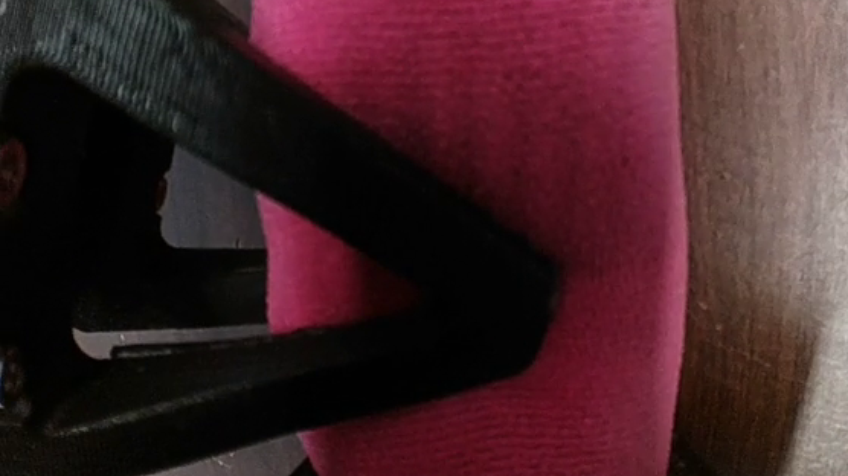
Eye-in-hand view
Input: How far across, left or right, is the pink towel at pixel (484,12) from the jaws in inches? Tell me briefly.
Output: 0.1 inches to the left, approximately.
Input: vertical offset, wrist-cam image, gripper line to the pink towel
(in inches) Tell me briefly.
Output: Estimate: 3.2 inches up.
